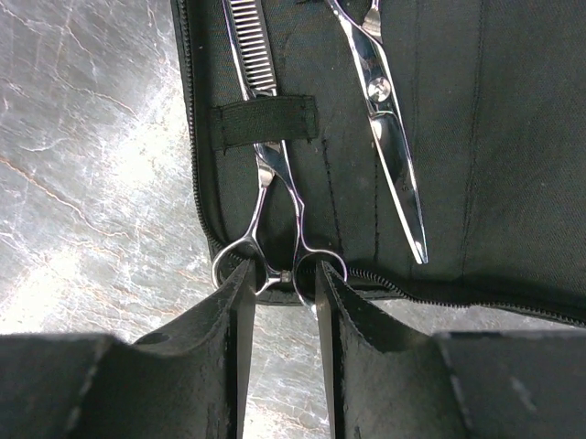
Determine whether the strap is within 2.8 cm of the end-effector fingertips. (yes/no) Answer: No
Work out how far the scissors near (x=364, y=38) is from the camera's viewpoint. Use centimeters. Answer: 13.1 cm
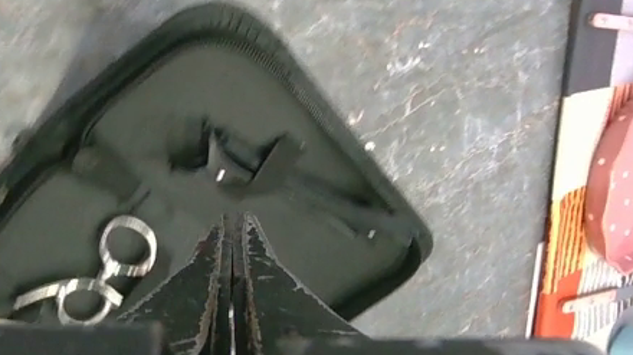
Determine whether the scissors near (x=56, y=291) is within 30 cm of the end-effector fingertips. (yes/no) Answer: Yes
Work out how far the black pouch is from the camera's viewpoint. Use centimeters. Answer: 25.4 cm
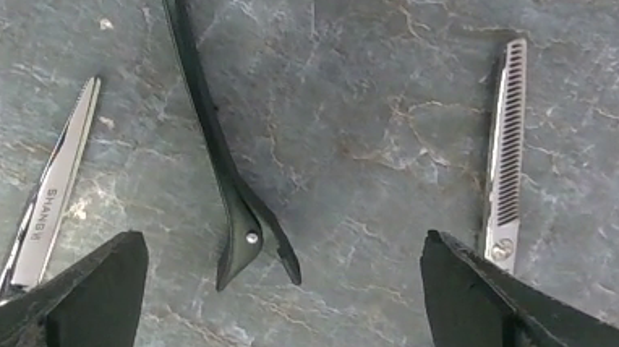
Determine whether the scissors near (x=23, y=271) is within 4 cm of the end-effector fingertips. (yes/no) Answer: No
